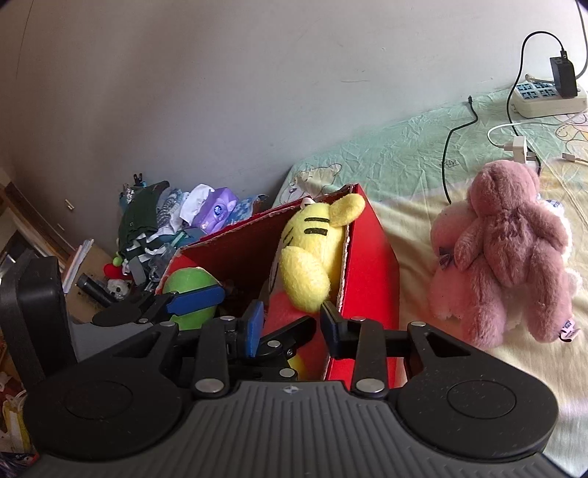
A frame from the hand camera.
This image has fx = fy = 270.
the surface at (341, 56) observed depth - 48 cm
distance from camera to the surface at (463, 192) - 32 cm
the surface at (176, 116) distance from lens - 70 cm
depth at the surface at (282, 168) - 76 cm
more distant: the surface at (195, 301) or the surface at (186, 273) - the surface at (186, 273)
estimated depth of the surface at (371, 424) - 4 cm
